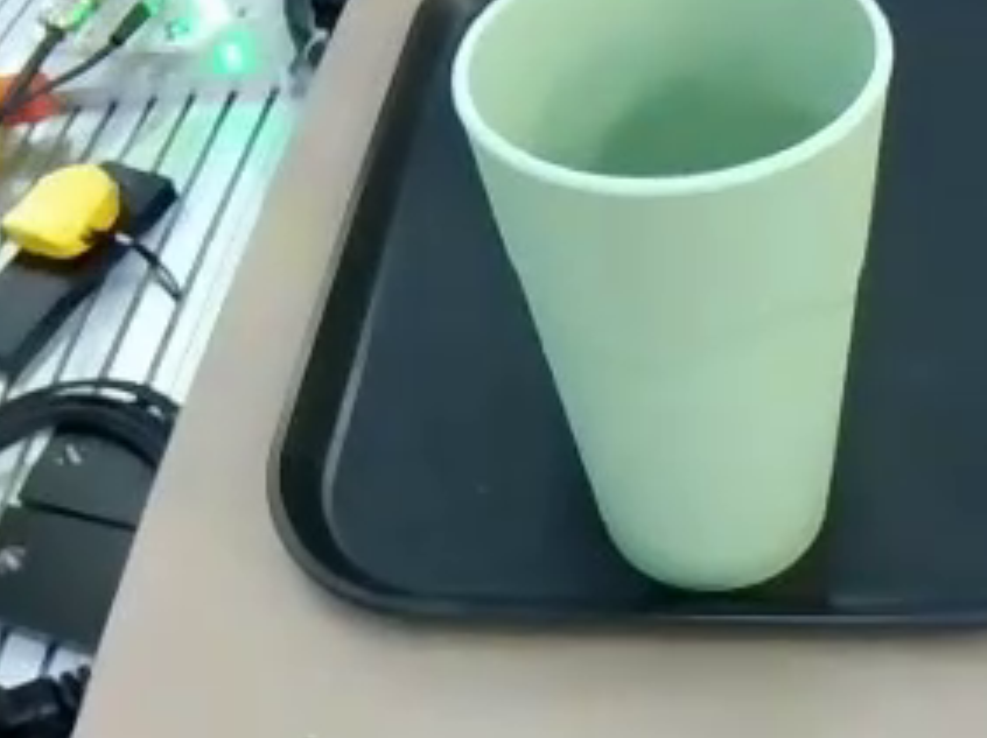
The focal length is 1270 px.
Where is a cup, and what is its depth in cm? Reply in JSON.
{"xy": [673, 96], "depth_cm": 29.0}
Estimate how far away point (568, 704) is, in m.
0.334
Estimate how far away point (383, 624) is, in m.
0.354
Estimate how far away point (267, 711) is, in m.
0.339
